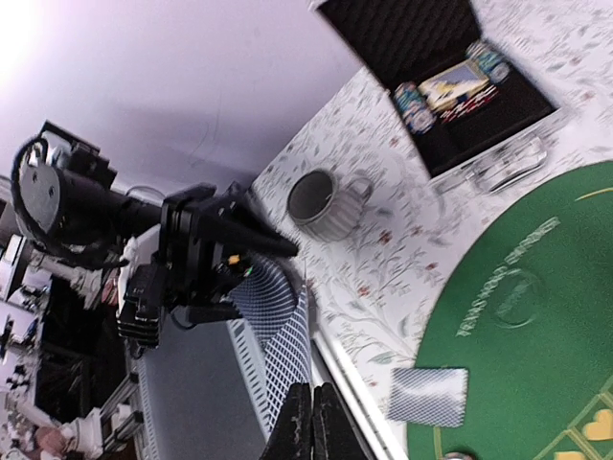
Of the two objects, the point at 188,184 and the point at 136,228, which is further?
the point at 188,184

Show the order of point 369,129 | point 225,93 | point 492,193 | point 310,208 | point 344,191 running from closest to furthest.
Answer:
point 492,193 < point 344,191 < point 310,208 < point 369,129 < point 225,93

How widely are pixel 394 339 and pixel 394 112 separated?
0.36 m

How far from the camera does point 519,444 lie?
217 millimetres

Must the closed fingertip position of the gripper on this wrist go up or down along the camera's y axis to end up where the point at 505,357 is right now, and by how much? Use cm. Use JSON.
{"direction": "down", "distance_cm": 7.7}

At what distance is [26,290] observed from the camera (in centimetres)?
273.9

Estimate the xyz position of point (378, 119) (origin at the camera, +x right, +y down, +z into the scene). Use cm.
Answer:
(12.1, -18.7, 53.2)

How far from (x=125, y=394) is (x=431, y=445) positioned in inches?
30.32

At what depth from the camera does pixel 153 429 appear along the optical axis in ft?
1.88

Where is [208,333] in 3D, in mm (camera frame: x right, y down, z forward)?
(-190, 201, 581)

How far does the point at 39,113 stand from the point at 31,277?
3590 mm

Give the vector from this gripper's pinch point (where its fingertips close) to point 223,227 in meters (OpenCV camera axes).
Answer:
(-0.060, -0.053, 0.127)

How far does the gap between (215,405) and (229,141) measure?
0.54 m

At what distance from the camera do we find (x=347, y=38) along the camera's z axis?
0.40 m

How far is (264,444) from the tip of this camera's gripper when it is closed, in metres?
0.40

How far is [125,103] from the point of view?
55.1cm

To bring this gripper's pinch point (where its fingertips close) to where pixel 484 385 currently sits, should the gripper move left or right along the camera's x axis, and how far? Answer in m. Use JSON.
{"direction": "right", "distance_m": 0.175}

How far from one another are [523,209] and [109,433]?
1.06 m

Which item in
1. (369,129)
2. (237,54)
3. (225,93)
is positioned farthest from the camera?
(225,93)

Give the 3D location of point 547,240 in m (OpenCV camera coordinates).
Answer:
(0.254, 0.013, 0.283)

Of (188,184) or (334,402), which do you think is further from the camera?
(188,184)

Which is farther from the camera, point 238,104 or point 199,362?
point 238,104

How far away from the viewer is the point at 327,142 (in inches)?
23.52

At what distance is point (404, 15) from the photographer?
38.1 centimetres

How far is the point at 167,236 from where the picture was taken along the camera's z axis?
22.5cm

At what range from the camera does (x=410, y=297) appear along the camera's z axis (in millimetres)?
368

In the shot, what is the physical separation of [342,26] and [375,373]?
44.3 cm
